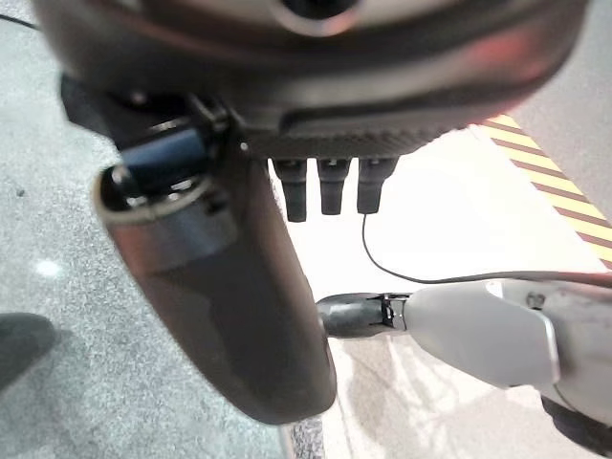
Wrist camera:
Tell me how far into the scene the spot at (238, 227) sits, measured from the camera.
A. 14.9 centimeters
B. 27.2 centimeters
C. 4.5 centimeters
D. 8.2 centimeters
D
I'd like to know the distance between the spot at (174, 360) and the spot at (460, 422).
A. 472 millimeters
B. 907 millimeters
A
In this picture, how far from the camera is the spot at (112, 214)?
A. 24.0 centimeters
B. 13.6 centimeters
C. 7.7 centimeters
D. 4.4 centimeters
C
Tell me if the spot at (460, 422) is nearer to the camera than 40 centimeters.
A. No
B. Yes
A
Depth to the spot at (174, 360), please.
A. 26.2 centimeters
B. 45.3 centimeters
B
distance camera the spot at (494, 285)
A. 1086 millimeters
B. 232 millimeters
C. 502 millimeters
B
